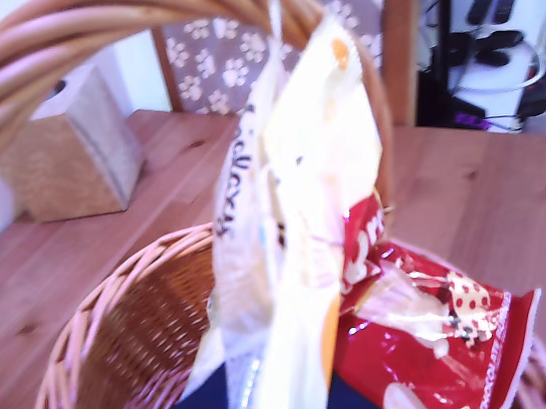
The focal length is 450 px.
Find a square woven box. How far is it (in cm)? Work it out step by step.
Pixel: (69, 149)
Opposite edges: (11, 186), (126, 126)
Size in the image = sqrt((126 - 11)^2 + (186 - 126)^2) = 130 px
Real size ≈ 13.4 cm
Distance = focal length * real size / size in the image = 450 * 13.4 / 130 = 46.4 cm
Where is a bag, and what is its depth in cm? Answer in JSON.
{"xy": [290, 240], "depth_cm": 9.1}
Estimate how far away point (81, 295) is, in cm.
41.7
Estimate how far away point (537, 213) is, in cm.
35.3
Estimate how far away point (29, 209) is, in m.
0.500
